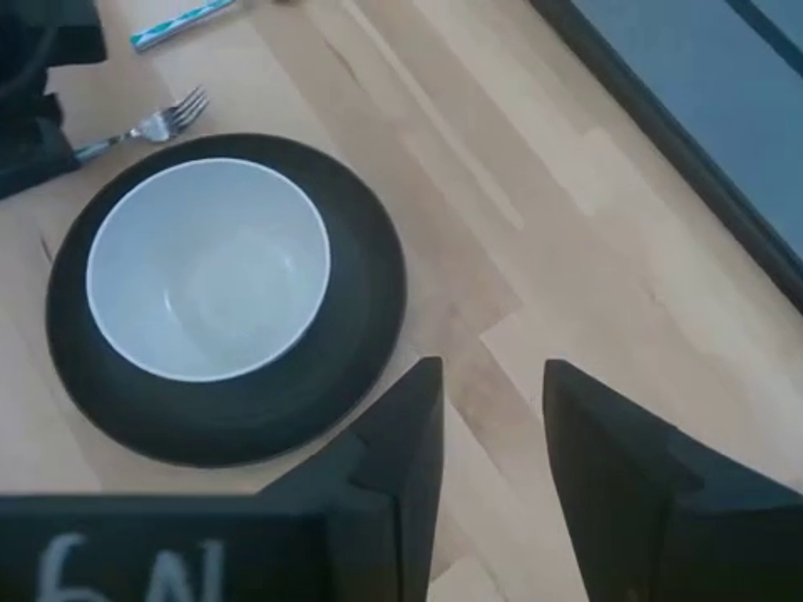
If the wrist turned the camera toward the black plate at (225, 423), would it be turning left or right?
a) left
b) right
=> a)
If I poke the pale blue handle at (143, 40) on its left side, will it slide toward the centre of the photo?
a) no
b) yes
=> b)
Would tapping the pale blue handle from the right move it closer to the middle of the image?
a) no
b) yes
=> a)
